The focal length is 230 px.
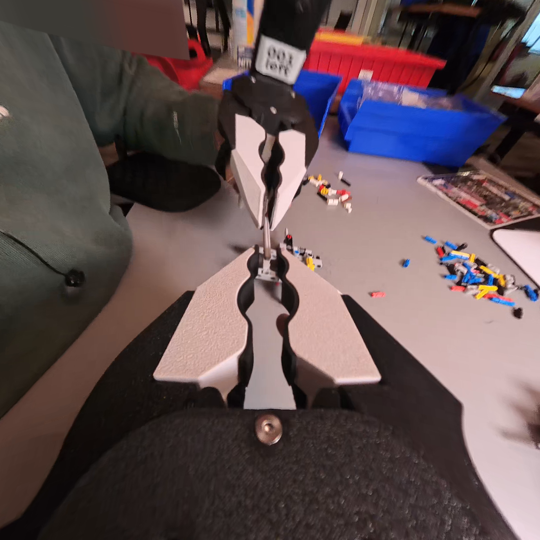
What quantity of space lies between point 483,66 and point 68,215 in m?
5.99

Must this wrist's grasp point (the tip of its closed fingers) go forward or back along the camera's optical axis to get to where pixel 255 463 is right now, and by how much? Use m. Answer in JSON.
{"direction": "back", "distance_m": 0.108}

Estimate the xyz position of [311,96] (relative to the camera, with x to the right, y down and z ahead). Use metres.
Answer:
(0.116, -0.482, 0.631)

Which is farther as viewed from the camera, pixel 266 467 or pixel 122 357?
pixel 122 357

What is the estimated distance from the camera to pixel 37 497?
0.04 metres

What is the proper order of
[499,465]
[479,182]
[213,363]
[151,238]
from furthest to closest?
1. [479,182]
2. [151,238]
3. [499,465]
4. [213,363]

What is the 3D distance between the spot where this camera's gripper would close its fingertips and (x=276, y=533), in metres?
0.13

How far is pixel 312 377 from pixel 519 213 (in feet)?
1.89

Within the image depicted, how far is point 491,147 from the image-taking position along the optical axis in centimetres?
271.6

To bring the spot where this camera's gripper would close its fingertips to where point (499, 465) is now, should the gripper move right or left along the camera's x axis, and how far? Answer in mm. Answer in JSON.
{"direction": "right", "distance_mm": 167}

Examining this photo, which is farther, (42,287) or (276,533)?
(42,287)

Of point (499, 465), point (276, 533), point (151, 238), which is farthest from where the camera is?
point (151, 238)

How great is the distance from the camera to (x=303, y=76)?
60.6 centimetres

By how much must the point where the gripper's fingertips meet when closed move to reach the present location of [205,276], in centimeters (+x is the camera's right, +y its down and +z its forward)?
(-7.3, 2.2, 10.2)

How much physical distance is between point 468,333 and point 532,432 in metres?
0.09

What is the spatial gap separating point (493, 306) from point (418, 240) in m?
0.12

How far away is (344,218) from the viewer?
351 mm

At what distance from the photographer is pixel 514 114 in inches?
61.19

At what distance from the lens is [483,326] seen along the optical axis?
0.24 m

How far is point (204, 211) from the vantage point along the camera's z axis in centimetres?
33.2

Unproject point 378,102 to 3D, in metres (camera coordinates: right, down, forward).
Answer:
(0.211, -0.325, 0.441)

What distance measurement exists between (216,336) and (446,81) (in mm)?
3937

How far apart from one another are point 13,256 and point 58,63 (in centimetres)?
19.2

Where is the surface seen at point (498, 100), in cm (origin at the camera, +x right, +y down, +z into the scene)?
(431.3, -320.7, 428.1)

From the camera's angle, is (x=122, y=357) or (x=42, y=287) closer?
(x=122, y=357)

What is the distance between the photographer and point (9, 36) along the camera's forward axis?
0.17m

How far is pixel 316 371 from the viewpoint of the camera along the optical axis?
0.218 feet
